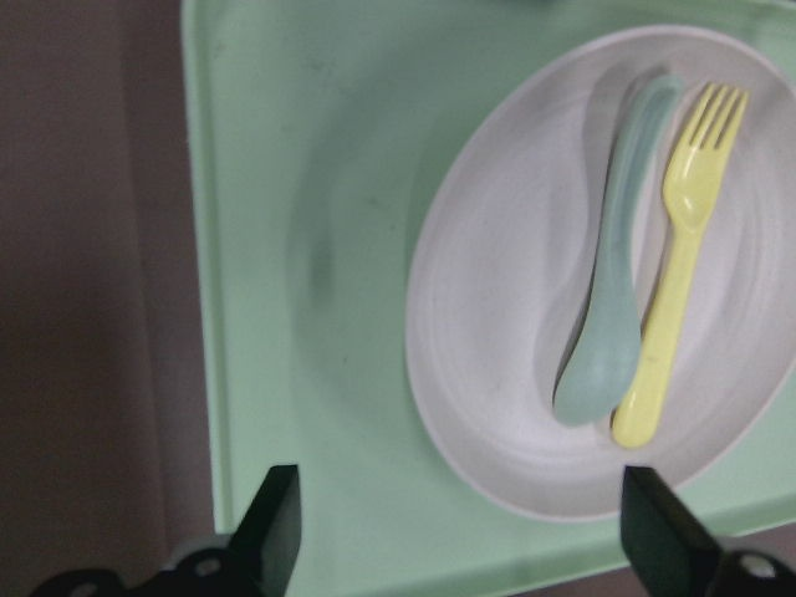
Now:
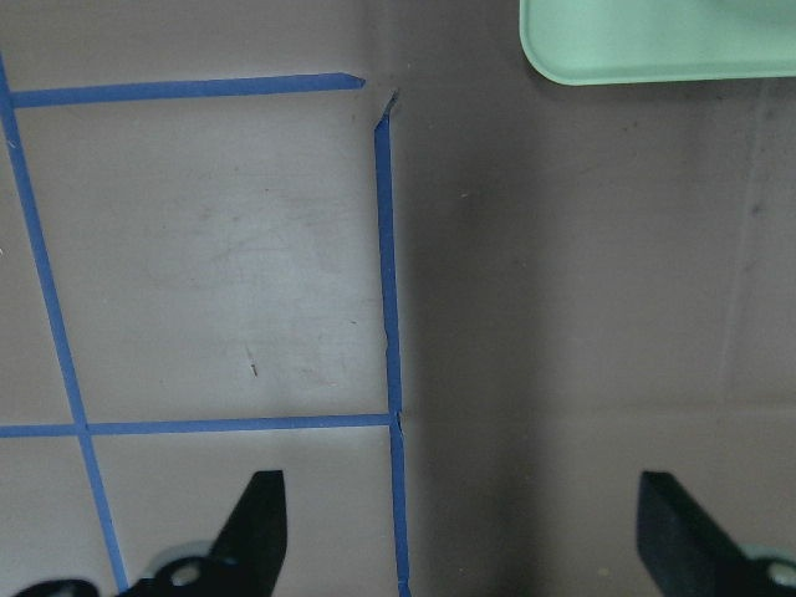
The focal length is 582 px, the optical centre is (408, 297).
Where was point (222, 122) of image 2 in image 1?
out of view
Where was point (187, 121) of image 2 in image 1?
out of view
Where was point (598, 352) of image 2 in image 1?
out of view
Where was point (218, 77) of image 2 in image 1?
out of view
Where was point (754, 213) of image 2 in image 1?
out of view
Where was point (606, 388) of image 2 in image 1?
out of view
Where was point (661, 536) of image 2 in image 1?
on the gripper
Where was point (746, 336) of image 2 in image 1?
out of view
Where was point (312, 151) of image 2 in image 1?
out of view
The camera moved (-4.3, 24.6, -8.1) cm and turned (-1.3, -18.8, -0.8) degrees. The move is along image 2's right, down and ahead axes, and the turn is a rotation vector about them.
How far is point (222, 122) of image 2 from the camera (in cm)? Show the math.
Match in image 1: out of view, so can't triangulate
Depth by eye ≈ 37.3 cm
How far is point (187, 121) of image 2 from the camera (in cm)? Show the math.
Match in image 1: out of view, so can't triangulate
Depth by eye ≈ 37.3 cm
